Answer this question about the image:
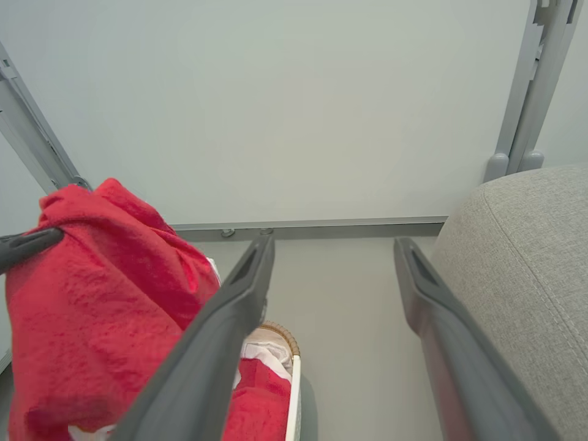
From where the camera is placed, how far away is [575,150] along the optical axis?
0.525 metres

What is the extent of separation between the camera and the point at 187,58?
549mm

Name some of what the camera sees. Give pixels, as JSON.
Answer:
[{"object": "clothing", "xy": [101, 307]}]

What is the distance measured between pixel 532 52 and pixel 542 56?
22 mm

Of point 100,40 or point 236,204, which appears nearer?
point 100,40

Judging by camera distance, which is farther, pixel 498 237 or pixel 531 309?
pixel 498 237

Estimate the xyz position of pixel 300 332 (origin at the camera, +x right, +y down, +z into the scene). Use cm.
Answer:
(1.4, 21.9, 58.6)

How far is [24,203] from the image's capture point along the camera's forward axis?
1.975ft

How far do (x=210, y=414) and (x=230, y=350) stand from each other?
1.5 centimetres

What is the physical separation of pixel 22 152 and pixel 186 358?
0.744 meters

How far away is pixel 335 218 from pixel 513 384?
66.9cm

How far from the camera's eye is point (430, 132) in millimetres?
556

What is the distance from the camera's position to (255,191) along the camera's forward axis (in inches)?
27.84

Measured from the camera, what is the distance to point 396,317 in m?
0.568

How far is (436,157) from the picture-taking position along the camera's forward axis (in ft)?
1.917

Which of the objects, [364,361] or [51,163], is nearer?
[364,361]

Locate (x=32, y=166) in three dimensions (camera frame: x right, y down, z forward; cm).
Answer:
(-51.2, -10.6, 61.6)

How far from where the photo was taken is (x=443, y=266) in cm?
35.6
